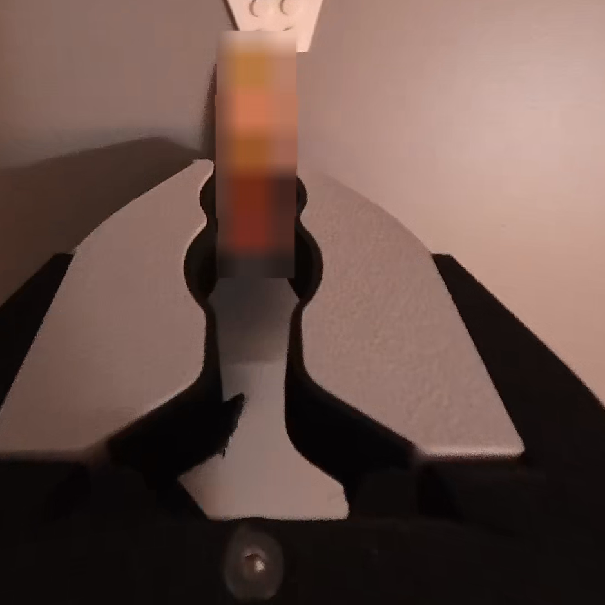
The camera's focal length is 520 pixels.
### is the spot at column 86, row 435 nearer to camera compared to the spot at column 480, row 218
Yes

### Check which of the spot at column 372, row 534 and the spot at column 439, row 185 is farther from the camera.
spot at column 439, row 185

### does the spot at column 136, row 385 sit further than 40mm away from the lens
Yes

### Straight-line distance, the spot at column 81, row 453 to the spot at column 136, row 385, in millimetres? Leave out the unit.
11

